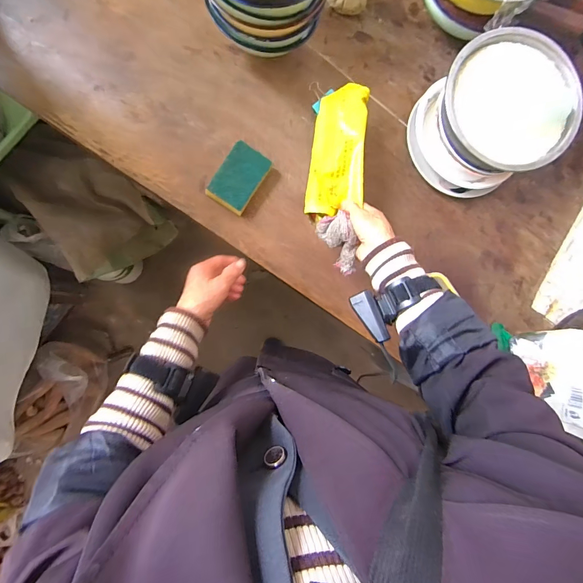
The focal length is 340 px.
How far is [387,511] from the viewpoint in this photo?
0.615 feet

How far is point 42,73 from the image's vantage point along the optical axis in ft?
1.741

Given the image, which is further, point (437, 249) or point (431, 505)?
point (437, 249)

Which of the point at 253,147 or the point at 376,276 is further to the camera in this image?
the point at 253,147

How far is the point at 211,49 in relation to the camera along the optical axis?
0.566 meters

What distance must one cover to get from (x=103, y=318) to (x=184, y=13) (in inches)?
35.91

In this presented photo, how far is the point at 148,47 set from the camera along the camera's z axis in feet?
1.821

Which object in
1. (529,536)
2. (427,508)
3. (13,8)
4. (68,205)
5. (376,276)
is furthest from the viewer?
(68,205)

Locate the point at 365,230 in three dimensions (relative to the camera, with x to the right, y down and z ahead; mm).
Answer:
(99, -81, 454)

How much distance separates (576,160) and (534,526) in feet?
2.394

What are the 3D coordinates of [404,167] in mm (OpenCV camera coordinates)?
(200, -220, 598)

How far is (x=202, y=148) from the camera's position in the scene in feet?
1.839

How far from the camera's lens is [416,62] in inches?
24.01

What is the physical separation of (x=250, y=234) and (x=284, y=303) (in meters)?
0.634

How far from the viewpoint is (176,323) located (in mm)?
391

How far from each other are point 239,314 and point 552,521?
106.6 centimetres

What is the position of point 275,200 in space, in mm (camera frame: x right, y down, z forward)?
(-27, -154, 571)

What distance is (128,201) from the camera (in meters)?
0.907

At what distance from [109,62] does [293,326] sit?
0.856 m

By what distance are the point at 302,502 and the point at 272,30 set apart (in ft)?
1.872

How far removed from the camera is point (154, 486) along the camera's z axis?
0.193m

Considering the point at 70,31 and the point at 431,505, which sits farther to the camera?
the point at 70,31

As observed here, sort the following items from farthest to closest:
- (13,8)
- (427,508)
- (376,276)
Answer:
(13,8) → (376,276) → (427,508)
